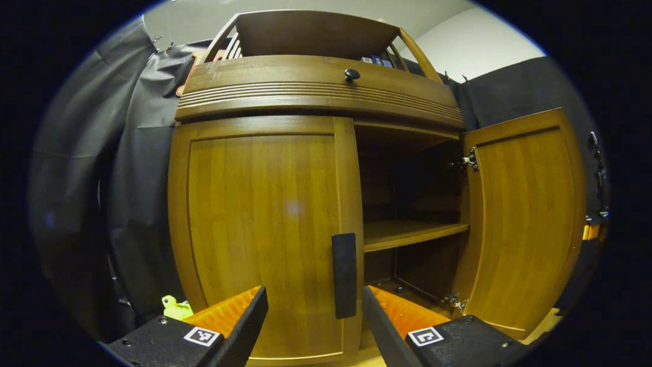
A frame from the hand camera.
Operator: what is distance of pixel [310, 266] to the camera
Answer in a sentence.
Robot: Pixel [310, 266] lies at roughly 235 mm from the camera.
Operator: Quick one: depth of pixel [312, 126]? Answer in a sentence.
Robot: In camera coordinates, pixel [312, 126] has a depth of 264 mm.
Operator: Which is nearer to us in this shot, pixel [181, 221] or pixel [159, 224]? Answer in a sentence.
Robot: Comparing pixel [181, 221] with pixel [159, 224], the nearer to the camera is pixel [181, 221].
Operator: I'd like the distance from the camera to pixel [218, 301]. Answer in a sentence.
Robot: Looking through the camera, pixel [218, 301] is about 196 mm away.
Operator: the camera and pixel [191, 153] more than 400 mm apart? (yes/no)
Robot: No
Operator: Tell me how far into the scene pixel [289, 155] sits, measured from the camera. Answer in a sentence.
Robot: The camera is separated from pixel [289, 155] by 252 mm.
